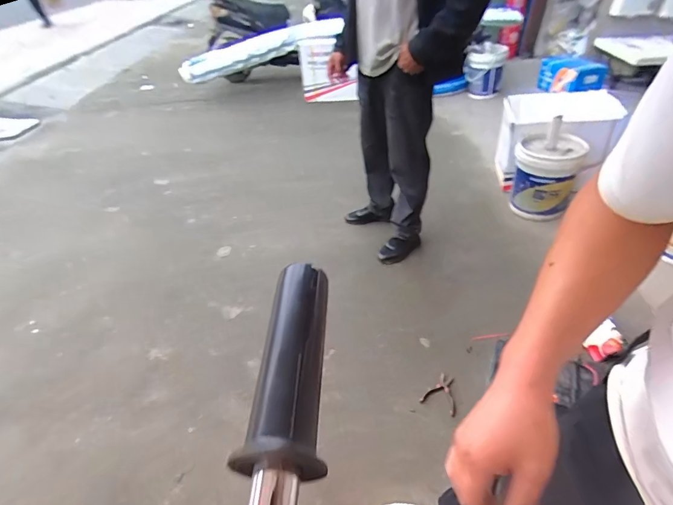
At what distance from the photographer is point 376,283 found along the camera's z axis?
1.647m

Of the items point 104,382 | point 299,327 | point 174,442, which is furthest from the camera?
point 104,382

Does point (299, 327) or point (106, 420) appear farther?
point (106, 420)

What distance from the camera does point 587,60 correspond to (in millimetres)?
2187

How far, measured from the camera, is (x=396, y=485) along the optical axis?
1.034 meters

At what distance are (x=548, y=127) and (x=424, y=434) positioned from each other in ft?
4.405

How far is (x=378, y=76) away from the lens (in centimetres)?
127.9

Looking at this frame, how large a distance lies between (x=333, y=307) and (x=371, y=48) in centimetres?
94.2

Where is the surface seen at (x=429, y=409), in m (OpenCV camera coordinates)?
(0.297, 0.502, 1.215)

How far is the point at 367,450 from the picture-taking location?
1.123 m

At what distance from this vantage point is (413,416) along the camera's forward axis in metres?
1.201

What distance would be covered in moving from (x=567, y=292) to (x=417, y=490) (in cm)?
89.9

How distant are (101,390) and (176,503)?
0.470 m

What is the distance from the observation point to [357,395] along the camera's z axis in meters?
1.278

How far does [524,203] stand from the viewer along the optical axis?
1.695m

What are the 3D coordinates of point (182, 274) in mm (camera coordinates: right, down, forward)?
(-661, 94, 1626)

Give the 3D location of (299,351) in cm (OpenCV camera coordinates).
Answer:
(-2.0, 5.5, 21.3)

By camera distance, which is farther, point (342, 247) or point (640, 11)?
point (640, 11)

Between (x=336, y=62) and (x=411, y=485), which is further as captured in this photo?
(x=336, y=62)

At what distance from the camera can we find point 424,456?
3.574 ft

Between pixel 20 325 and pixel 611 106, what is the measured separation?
259.3cm

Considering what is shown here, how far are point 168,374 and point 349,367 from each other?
63.0cm

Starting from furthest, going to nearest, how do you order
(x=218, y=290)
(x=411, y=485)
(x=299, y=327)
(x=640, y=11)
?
(x=640, y=11) → (x=218, y=290) → (x=411, y=485) → (x=299, y=327)
